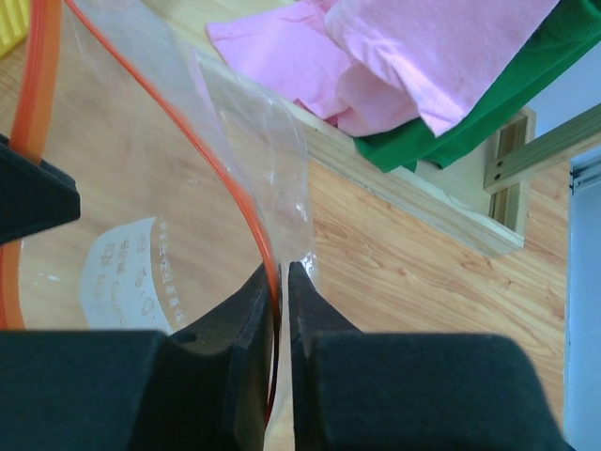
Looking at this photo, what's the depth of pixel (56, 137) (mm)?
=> 345 mm.
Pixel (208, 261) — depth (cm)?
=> 35.7 cm.
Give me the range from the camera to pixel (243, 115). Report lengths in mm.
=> 414 mm.
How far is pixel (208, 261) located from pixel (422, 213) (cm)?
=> 26.5 cm.
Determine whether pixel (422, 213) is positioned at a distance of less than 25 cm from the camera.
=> Nope.
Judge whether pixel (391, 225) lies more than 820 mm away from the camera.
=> Nope.
